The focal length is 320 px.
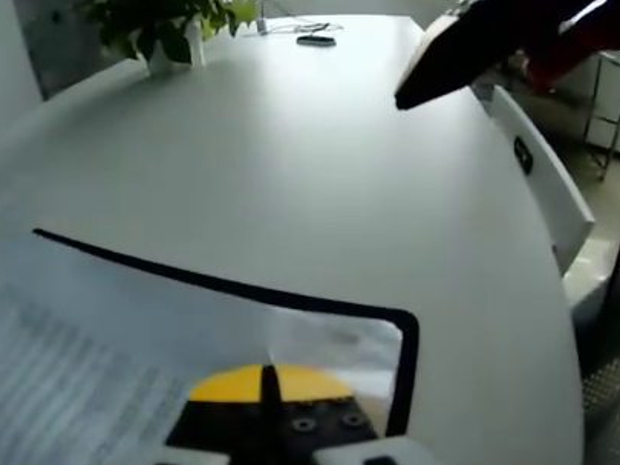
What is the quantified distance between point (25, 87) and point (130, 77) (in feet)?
7.294

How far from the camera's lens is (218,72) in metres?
0.548

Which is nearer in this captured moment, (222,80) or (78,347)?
(78,347)

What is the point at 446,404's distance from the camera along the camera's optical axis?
116mm

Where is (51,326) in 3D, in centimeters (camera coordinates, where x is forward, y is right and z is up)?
(13.7, -14.8, -5.8)

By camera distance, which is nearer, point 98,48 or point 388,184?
point 388,184

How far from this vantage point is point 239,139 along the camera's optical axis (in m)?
0.304

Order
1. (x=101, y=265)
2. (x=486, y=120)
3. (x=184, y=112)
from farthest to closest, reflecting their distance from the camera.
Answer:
(x=184, y=112) → (x=486, y=120) → (x=101, y=265)

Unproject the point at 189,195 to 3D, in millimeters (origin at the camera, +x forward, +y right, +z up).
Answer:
(238, -94, 29)

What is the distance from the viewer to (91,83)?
75.4cm

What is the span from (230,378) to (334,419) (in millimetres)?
41

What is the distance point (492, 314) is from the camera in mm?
146

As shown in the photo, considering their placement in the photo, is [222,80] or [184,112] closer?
[184,112]

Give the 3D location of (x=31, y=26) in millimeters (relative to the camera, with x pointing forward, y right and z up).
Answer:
(1755, -2678, 2042)

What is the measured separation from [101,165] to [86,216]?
0.099 m

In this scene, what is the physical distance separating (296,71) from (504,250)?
17.61 inches

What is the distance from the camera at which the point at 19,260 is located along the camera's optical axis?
179 mm

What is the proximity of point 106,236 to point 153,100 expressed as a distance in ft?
1.162

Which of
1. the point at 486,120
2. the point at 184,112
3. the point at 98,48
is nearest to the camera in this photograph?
the point at 486,120

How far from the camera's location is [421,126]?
308mm

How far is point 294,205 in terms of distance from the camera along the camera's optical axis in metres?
0.220

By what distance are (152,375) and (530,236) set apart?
9.34 inches

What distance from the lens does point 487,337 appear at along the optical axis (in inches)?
5.39
